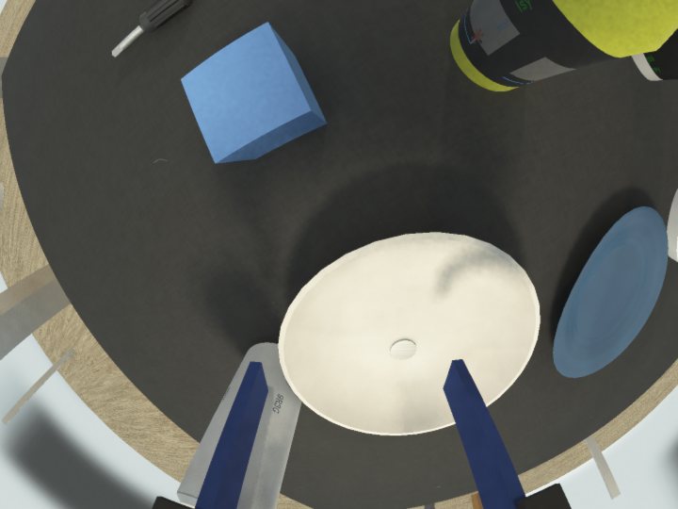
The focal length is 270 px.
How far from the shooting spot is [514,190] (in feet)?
0.45

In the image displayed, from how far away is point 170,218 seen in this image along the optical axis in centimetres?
16.3

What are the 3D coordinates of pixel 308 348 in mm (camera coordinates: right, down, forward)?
(-19, 60, 161)

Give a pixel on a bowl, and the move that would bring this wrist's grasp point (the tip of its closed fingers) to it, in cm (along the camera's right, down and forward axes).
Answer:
[420,306], offset (4.4, -2.7, 4.6)

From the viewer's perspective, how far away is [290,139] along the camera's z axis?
13.7 cm

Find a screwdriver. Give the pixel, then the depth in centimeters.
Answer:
(153, 21), 9.7 centimeters

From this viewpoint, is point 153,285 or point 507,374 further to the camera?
point 153,285

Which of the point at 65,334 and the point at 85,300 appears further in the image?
the point at 65,334

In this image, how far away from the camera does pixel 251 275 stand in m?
0.17

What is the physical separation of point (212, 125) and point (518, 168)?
0.17 metres

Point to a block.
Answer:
[251, 97]

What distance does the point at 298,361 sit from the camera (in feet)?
0.51

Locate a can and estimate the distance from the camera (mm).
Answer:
(266, 442), 116 mm

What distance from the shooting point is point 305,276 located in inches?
6.69

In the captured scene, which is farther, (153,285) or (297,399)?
(153,285)

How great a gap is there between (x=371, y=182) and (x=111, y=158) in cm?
20.5

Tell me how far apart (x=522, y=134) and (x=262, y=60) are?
0.482 ft

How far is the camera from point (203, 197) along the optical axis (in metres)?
0.16

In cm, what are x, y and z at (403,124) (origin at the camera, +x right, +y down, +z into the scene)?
(3.5, -7.1, 13.1)

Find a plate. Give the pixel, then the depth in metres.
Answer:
(612, 294), 0.148 metres

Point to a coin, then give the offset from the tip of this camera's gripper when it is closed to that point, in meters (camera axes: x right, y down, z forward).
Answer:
(403, 349), offset (0.037, 0.007, 0.058)

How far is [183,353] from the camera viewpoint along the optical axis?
0.705 ft

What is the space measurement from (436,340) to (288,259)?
0.12 m
